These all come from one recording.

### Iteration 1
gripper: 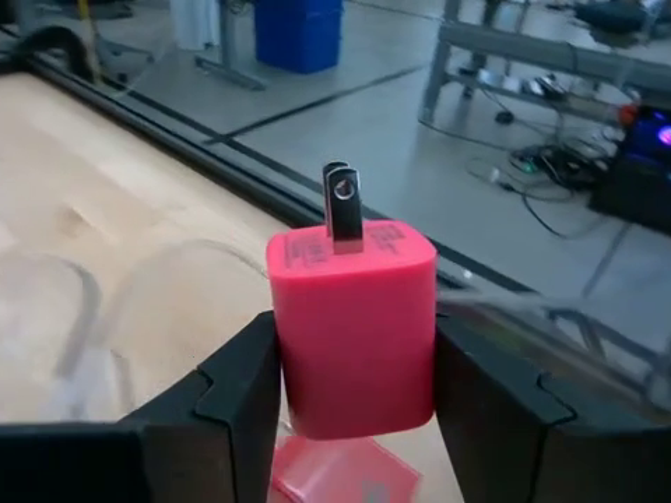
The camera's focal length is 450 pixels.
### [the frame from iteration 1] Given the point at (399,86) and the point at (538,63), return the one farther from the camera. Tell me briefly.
The point at (399,86).


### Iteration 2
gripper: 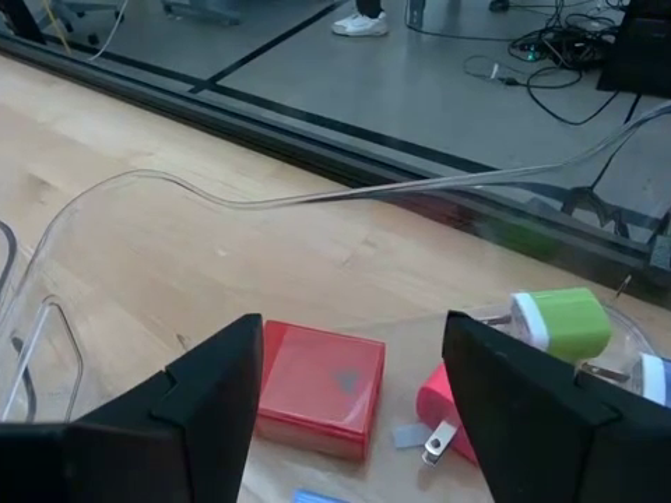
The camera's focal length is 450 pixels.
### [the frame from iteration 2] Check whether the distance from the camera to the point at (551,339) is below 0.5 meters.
yep

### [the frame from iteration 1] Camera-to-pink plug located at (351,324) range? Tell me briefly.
Approximately 0.09 meters.

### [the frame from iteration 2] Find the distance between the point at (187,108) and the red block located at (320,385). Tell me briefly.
roughly 0.28 meters

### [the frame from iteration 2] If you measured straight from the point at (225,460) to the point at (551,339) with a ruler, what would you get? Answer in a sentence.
The distance is about 0.16 meters.

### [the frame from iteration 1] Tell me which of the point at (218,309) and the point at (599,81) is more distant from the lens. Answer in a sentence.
The point at (599,81) is deeper.

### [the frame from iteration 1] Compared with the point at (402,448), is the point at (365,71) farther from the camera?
yep

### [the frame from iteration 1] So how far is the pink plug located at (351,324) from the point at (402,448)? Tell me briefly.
Looks like 0.17 meters.

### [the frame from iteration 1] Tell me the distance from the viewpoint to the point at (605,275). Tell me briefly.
Close to 1.72 meters.

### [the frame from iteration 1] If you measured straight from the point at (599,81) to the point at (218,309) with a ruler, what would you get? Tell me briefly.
approx 2.49 meters

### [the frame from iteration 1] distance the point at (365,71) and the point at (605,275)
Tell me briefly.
Roughly 2.24 meters.

